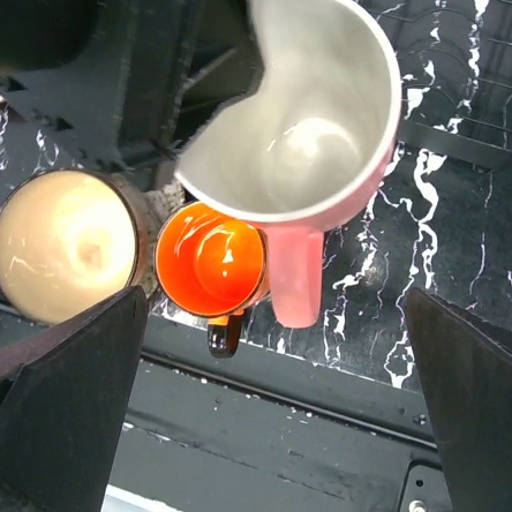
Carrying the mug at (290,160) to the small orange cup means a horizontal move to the left in the frame.
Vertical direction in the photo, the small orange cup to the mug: up.
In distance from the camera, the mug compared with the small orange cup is closer.
